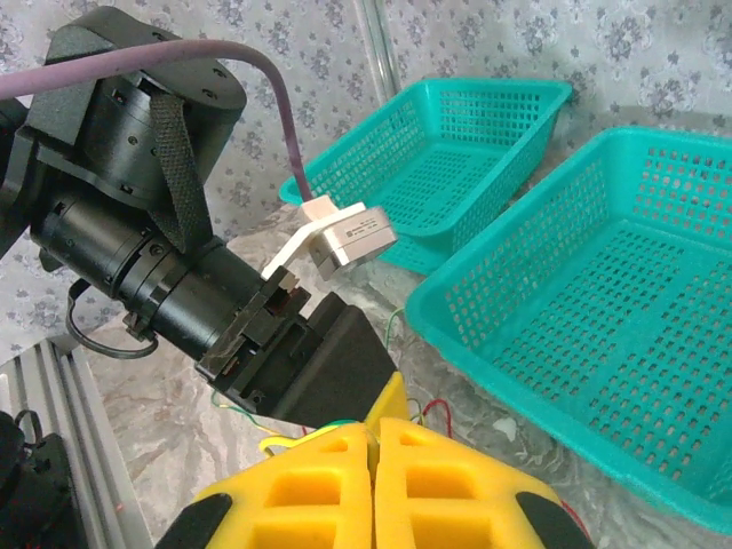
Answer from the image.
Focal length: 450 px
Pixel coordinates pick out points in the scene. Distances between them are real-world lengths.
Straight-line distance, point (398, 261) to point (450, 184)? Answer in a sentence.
In the real scene, point (398, 261) and point (450, 184) are separated by 19.1 cm, point to point.
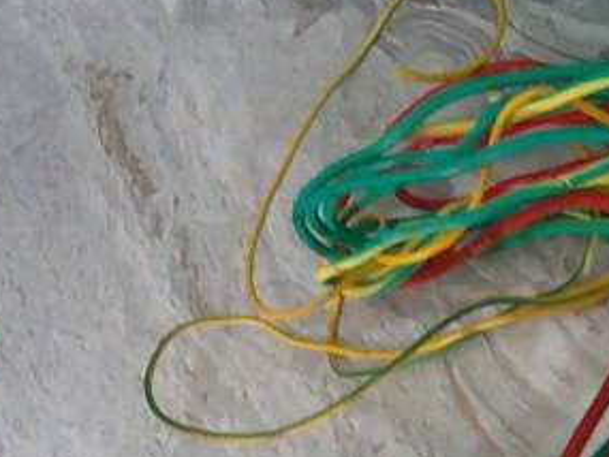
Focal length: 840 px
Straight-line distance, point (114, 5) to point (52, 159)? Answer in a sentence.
In the real scene, point (114, 5) and point (52, 159) are separated by 6.1 cm, point to point.
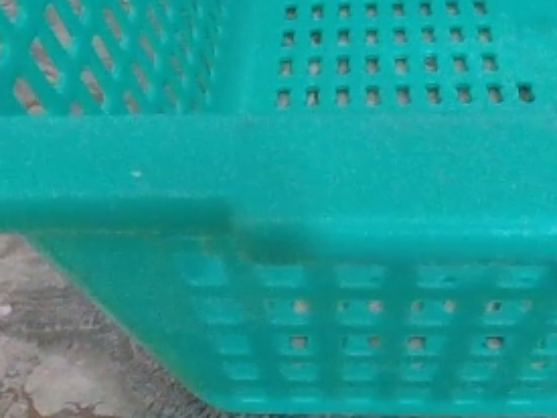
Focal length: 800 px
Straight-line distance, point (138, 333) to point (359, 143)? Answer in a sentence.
In the real scene, point (138, 333) and point (359, 143) are separated by 7.5 cm, point to point.
